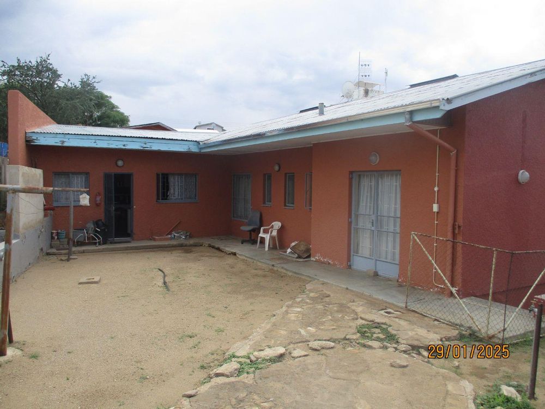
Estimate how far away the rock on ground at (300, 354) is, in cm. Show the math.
Edge pixels: (290, 356), (307, 352)
Real size ~ 19.4 cm
Size in the image = sqrt((307 - 290)**2 + (356 - 352)**2) = 17 px
Focal length ~ 420 px
Depth = focal length * real size / size in the image = 420 * 19.4 / 17 = 479.3 cm
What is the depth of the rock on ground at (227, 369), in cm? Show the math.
Edge pixels: (211, 371), (239, 370)
Real size ~ 27.2 cm
Size in the image = sqrt((239 - 211)**2 + (371 - 370)**2) = 28 px
Depth = focal length * real size / size in the image = 420 * 27.2 / 28 = 408.0 cm
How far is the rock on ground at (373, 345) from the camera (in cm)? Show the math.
Edge pixels: (364, 344), (383, 345)
Real size ~ 21.5 cm
Size in the image = sqrt((383 - 364)**2 + (345 - 344)**2) = 19 px
Depth = focal length * real size / size in the image = 420 * 21.5 / 19 = 475.3 cm
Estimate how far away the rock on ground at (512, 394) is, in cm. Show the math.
Edge pixels: (500, 387), (521, 397)
Real size ~ 20.7 cm
Size in the image = sqrt((521 - 500)**2 + (397 - 387)**2) = 23 px
Depth = focal length * real size / size in the image = 420 * 20.7 / 23 = 378.0 cm
